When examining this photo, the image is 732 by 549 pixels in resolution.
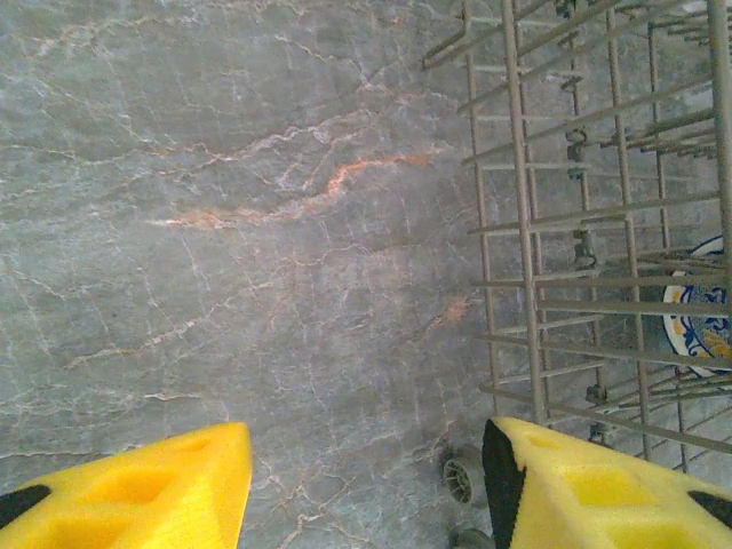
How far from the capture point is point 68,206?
0.189 m

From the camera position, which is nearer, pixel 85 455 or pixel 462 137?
pixel 85 455

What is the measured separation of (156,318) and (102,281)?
27mm

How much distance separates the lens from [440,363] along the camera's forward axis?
286mm

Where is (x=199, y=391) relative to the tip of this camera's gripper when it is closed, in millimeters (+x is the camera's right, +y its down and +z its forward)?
(-77, 20, 118)

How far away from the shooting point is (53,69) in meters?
0.189

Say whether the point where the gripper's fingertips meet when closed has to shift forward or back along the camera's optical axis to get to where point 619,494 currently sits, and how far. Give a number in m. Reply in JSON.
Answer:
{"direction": "back", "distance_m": 0.024}

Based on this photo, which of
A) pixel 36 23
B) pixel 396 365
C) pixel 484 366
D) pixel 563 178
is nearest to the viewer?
pixel 36 23

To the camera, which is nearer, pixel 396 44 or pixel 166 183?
pixel 166 183

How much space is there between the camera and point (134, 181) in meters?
0.202

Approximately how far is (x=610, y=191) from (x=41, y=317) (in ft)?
1.362

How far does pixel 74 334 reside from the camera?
188 millimetres

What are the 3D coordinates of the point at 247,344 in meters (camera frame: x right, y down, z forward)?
(-0.056, 0.035, 0.224)

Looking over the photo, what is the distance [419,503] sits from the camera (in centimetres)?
27.2

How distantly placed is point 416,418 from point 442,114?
0.641 feet

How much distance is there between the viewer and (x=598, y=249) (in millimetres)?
378

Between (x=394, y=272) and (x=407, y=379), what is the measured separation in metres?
0.065

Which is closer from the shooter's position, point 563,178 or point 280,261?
point 280,261

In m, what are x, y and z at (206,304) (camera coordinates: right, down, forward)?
(-0.074, 0.014, 0.215)

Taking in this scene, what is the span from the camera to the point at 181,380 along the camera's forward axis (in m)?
0.208

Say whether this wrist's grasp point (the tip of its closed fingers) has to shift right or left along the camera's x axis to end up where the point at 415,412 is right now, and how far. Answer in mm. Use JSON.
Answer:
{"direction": "right", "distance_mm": 32}

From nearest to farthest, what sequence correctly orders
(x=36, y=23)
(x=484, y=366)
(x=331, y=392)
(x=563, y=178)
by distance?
(x=36, y=23), (x=331, y=392), (x=484, y=366), (x=563, y=178)

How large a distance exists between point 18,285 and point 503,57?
12.99 inches

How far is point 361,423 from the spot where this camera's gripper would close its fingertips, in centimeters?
16.8

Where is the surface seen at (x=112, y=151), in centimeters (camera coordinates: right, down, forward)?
(-11.0, -5.5, 19.8)

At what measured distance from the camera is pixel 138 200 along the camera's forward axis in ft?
0.665

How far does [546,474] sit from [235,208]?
192 millimetres
